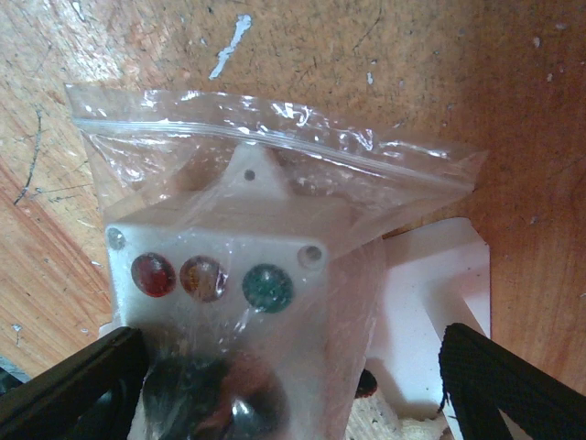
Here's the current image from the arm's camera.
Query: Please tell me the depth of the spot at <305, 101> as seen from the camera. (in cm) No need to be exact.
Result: Somewhere near 10 centimetres.
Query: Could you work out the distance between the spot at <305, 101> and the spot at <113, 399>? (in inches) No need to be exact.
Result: Best guess: 4 inches.
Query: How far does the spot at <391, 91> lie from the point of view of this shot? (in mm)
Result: I'd estimate 104 millimetres.
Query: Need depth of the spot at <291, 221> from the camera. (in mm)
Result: 83 millimetres.
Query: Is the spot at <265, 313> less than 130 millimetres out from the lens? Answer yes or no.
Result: Yes
